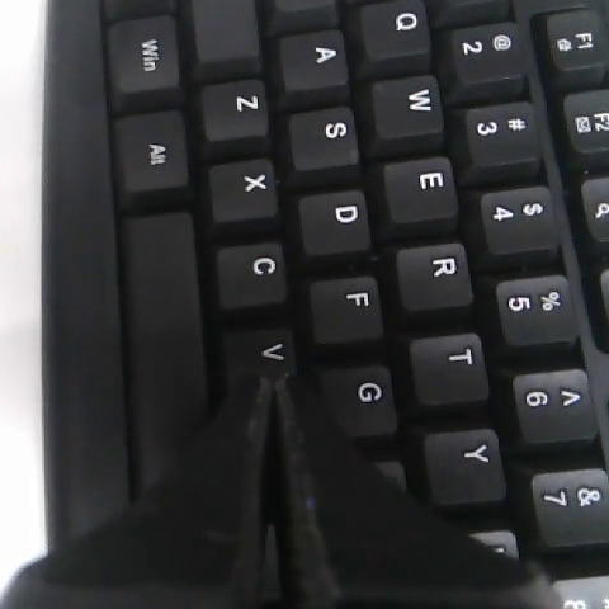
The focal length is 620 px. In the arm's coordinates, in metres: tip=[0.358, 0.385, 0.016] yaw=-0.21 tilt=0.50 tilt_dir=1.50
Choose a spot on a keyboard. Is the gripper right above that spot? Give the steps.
Keyboard: at (399, 203)
Where the gripper would land: (274, 449)
Offset right in the picture ≈ 0.026 m
Offset up in the picture ≈ 0.052 m
Picture right, in the arm's axes = (cos(yaw), sin(yaw)) = (cos(-0.21), sin(-0.21)) = (0.978, -0.208)
Picture up, in the arm's axes = (-sin(yaw), cos(yaw)) = (0.208, 0.978)
Move = offset right × picture right + offset up × picture up = 0.026 × (0.978, -0.208) + 0.052 × (0.208, 0.978) = (0.036, 0.045) m
Target = tip + move = (0.358, 0.385) + (0.036, 0.045) = (0.394, 0.430) m
Distance to move = √(0.036² + 0.045²) = 0.058 m
Lined up (within 0.02 m)? 0.058 ≥ 0.02, so no
